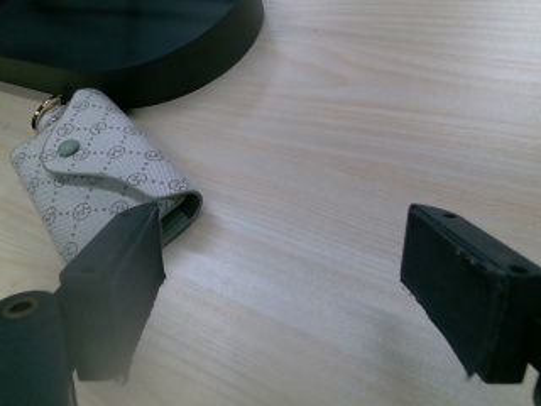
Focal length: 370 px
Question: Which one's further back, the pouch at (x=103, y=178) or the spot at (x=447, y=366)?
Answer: The pouch at (x=103, y=178), I'd say.

